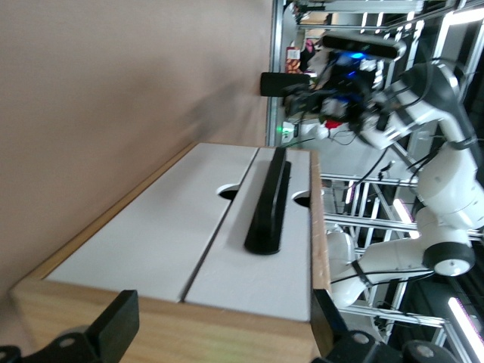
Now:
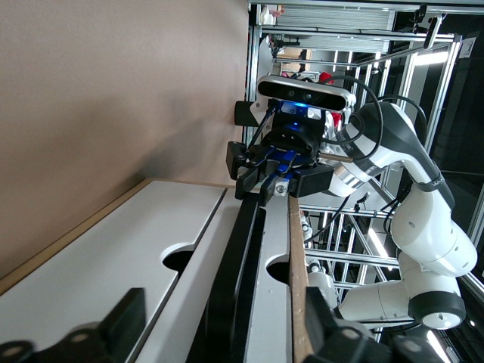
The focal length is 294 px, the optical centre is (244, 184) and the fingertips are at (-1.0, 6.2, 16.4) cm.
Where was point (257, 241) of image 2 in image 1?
[285, 182]
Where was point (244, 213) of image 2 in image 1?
[275, 163]
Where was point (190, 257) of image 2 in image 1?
[236, 192]
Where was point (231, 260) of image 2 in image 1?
[269, 187]
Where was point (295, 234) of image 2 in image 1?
[314, 179]
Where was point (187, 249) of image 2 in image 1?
[233, 189]
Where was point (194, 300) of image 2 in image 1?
[245, 214]
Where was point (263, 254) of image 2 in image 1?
[290, 190]
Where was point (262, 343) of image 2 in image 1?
[290, 236]
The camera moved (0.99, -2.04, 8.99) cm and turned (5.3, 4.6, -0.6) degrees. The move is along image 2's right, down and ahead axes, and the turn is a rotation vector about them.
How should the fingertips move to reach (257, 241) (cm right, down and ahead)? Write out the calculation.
In image 1: (285, 182)
Lens distortion: small
Corrected for the turn = (285, 182) rotated by (-5.3, -4.6, 0.6) degrees = (261, 209)
Shift in y = 209 − 241 = -32 px
Pixels from centre = 209 − 184 = 25 px
Depth = (focal length × move down − pixels from centre × move ahead) ÷ shift = (294 × (-2.04) − 25 × 8.99) ÷ (-32) = (-599.76 − 224.75) ÷ (-32) = -824.51 ÷ (-32) = 25.8 cm
Right of the camera = (x − centre x) × depth ÷ focal length = (257 − 244) × 25.8 ÷ 294 = 1.1 cm
Down from the camera = (y − centre y) × depth ÷ focal length = (241 − 184) × 25.8 ÷ 294 = 5.0 cm
Offset = (right, down, depth) − fingertips = (1.1, 5.0, 25.8) − (-1.0, 6.2, 16.4) = (2.1, -1.2, 9.4) cm
Is that point where the fingertips would close? no
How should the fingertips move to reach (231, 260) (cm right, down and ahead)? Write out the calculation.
In image 1: (269, 187)
Lens distortion: small
Corrected for the turn = (269, 187) rotated by (-5.3, -4.6, 0.6) degrees = (245, 214)
Shift in y = 214 − 260 = -46 px
Pixels from centre = 214 − 184 = 30 px
Depth = (focal length × move down − pixels from centre × move ahead) ÷ shift = (294 × (-2.04) − 30 × 8.99) ÷ (-46) = (-599.76 − 269.7) ÷ (-46) = -869.46 ÷ (-46) = 18.9 cm
Right of the camera = (x − centre x) × depth ÷ focal length = (231 − 244) × 18.9 ÷ 294 = -0.8 cm
Down from the camera = (y − centre y) × depth ÷ focal length = (260 − 184) × 18.9 ÷ 294 = 4.9 cm
Offset = (right, down, depth) − fingertips = (-0.8, 4.9, 18.9) − (-1.0, 6.2, 16.4) = (0.2, -1.3, 2.5) cm
Is that point where the fingertips would close? no
